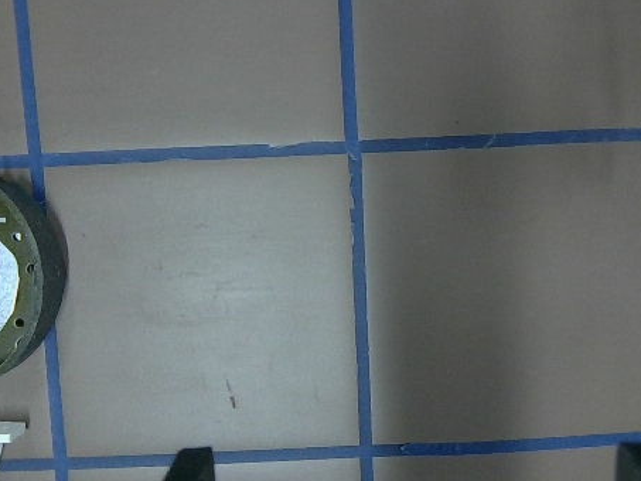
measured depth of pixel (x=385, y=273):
50.4 cm
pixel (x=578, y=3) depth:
47.1 cm
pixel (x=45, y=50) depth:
49.8 cm
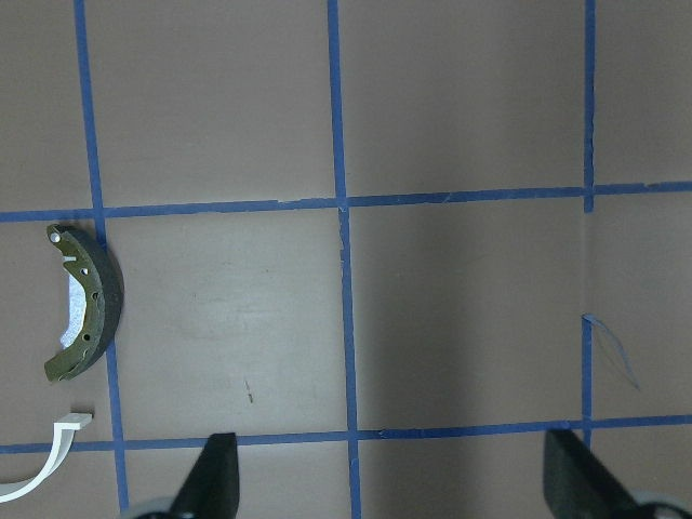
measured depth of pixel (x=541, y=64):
48.1 cm
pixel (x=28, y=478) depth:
52.2 cm
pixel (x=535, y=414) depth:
51.6 cm
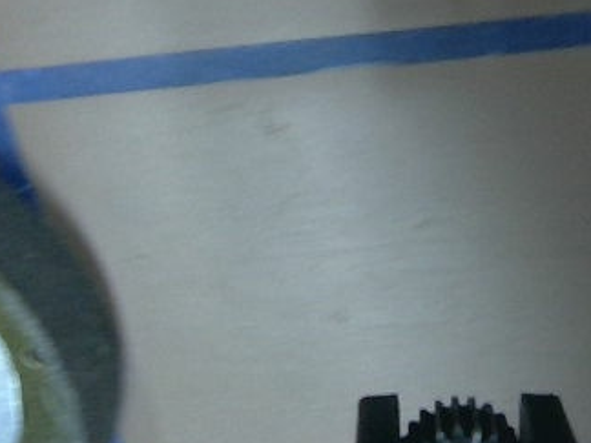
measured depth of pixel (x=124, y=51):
24.0 cm
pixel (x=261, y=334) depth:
27.9 cm
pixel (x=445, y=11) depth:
22.0 cm
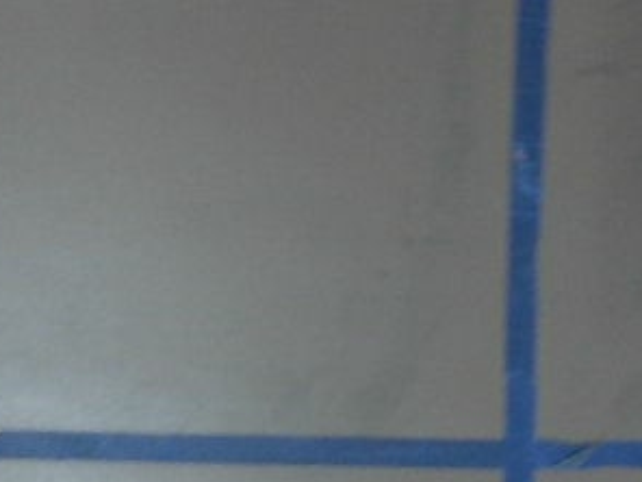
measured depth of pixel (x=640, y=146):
31.1 cm
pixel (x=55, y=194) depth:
33.0 cm
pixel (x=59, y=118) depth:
32.7 cm
